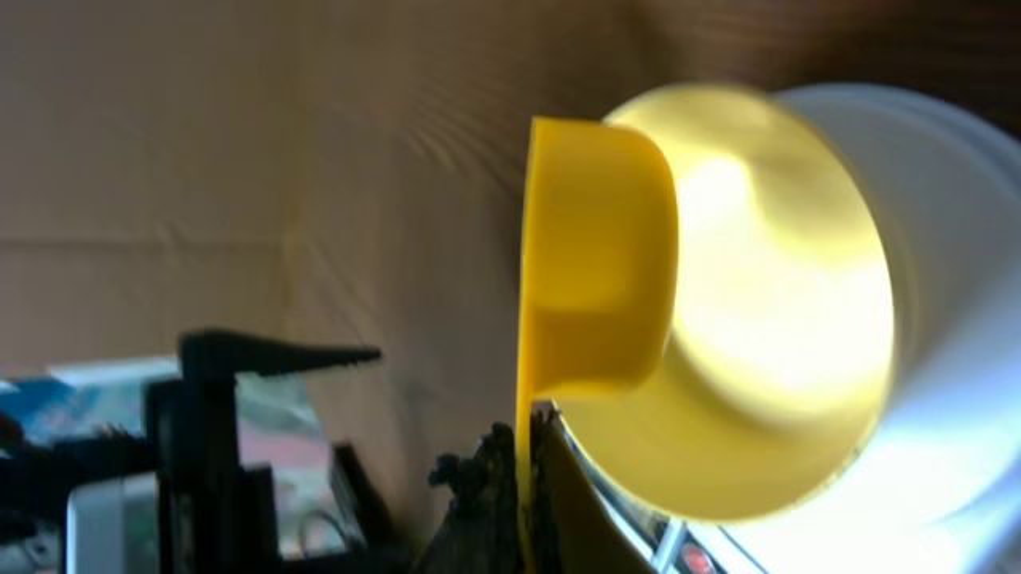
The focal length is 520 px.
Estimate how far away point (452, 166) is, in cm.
41.4
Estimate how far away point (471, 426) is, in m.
0.399
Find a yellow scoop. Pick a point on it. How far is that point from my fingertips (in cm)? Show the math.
Where the fingertips would meet: pixel (504, 474), depth ≈ 9.5 cm
Yellow scoop: pixel (707, 349), depth ≈ 18.0 cm
Forward = object depth - fingertip depth = 18.0 - 9.5 = 8.5 cm
Right of the fingertips ≈ 7.0 cm
Down from the fingertips ≈ -1.2 cm
Straight-line distance = sqrt(forward^2 + right^2 + down^2) = sqrt(8.5^2 + 7.0^2 + (-1.2)^2) = 11.1 cm
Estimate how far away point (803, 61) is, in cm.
19.1
